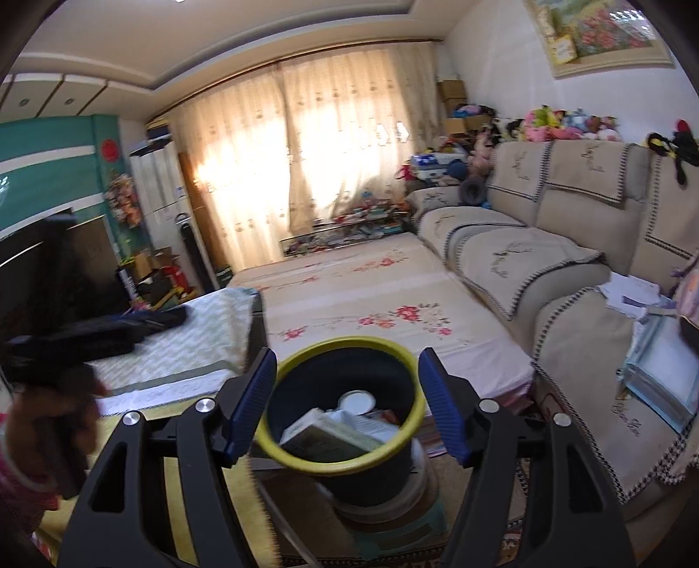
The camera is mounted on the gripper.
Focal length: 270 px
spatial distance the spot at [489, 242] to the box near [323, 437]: 117 cm
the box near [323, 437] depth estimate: 28 cm
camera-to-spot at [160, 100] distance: 187 cm
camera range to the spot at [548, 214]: 117 cm
